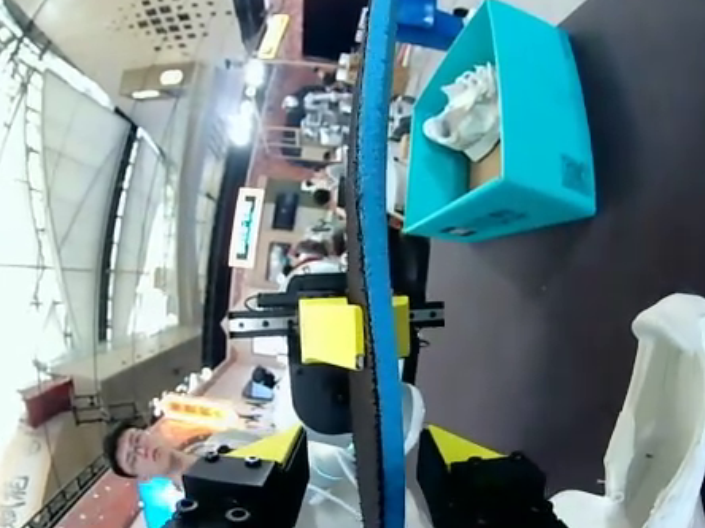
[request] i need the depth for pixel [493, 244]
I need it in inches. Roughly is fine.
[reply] 22
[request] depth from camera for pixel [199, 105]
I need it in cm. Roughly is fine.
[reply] 566
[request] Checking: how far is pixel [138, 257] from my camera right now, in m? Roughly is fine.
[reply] 5.69
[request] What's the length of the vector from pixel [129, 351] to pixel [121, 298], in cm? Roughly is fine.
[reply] 103
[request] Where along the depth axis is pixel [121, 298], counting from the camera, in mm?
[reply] 5256
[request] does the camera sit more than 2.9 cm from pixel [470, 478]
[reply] Yep.
